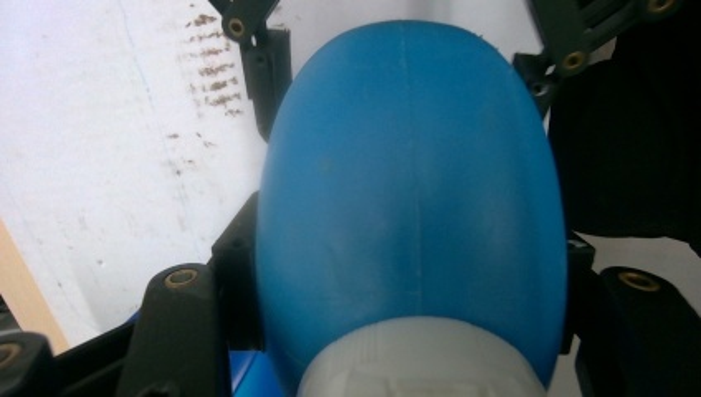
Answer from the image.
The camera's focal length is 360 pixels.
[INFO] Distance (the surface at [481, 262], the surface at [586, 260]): 33 mm.
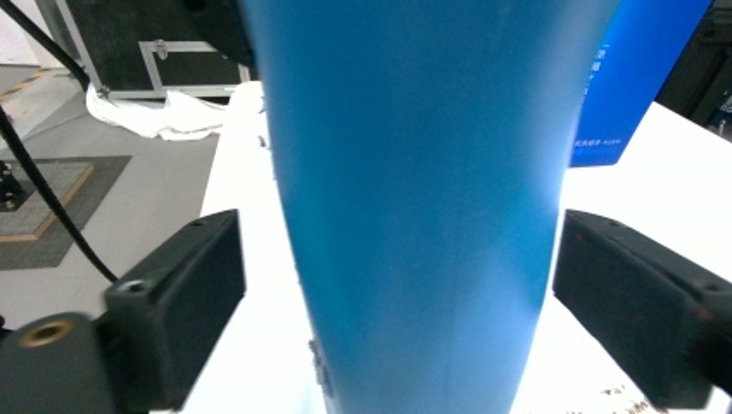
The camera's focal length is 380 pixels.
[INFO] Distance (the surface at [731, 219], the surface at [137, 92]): 2267 mm.
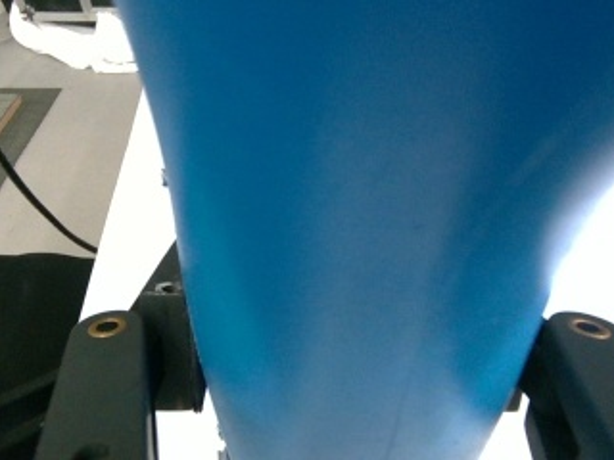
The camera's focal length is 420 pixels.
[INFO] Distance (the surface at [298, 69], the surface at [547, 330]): 66 mm.
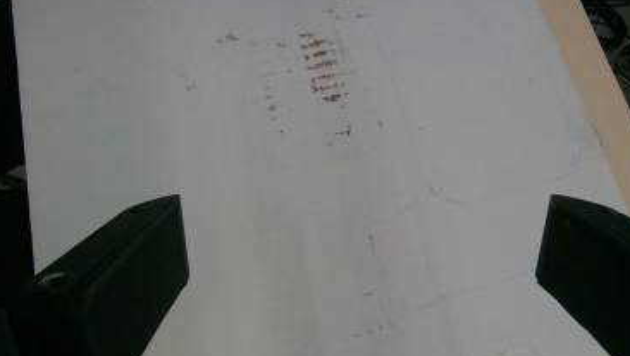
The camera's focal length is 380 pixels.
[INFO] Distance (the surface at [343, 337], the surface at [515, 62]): 320 mm.
